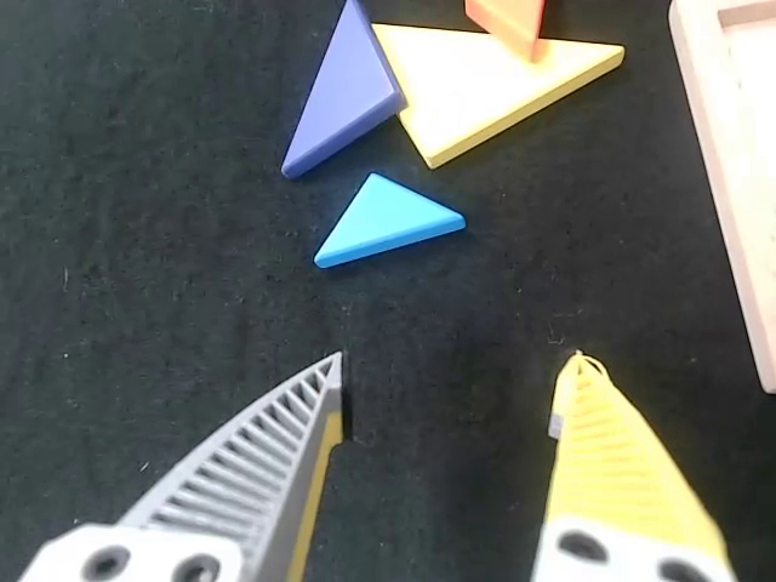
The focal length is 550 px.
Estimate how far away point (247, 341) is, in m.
0.179
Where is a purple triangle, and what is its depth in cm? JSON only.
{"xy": [346, 91], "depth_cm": 18.3}
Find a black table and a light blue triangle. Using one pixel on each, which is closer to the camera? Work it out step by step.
Black table: at (144, 243), depth ≈ 20.3 cm
Light blue triangle: at (386, 222), depth ≈ 17.0 cm
Comparison: 17.0 < 20.3
Closer to the camera: light blue triangle
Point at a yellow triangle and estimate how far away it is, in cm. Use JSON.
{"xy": [485, 84], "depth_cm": 17.7}
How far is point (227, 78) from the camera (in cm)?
21.8
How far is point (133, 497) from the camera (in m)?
0.173
